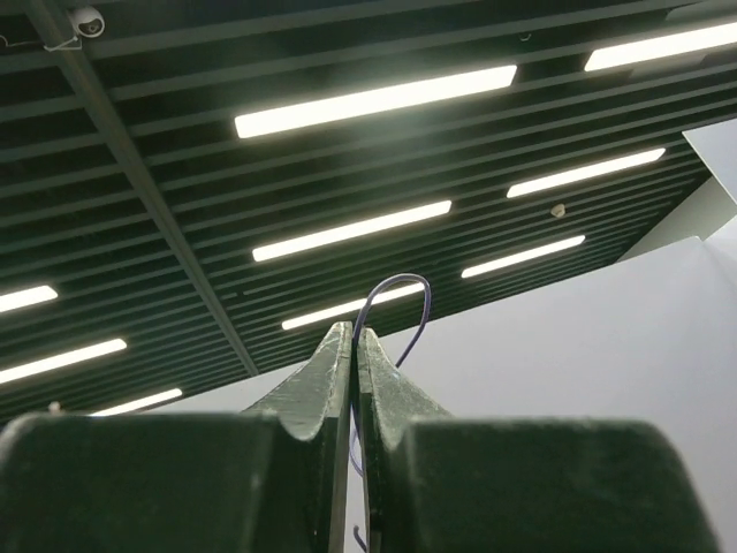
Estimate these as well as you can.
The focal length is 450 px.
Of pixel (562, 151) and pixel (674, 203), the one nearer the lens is pixel (562, 151).
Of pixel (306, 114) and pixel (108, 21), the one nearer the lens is pixel (108, 21).
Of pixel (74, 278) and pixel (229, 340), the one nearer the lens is pixel (74, 278).
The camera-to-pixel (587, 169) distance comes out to 298 centimetres.
